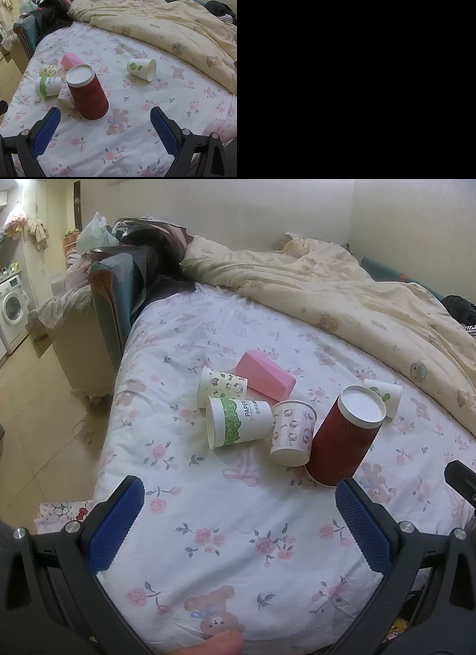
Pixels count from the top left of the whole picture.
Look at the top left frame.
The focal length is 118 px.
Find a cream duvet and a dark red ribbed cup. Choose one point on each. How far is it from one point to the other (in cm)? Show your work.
Cream duvet: pixel (176, 25), depth ~ 51.0 cm
Dark red ribbed cup: pixel (87, 94), depth ~ 22.9 cm
Offset across the image ~ 52.7 cm
Depth offset = 51.0 - 22.9 = 28.1 cm
Distance = sqrt(offset across the image**2 + depth offset**2) = sqrt(52.7**2 + 28.1**2) = 59.7 cm
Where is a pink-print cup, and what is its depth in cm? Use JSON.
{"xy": [65, 96], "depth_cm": 28.3}
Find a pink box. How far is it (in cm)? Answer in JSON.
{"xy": [71, 61], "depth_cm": 39.7}
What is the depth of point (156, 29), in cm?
46.6
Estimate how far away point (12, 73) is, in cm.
138.1
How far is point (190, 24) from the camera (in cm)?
48.0
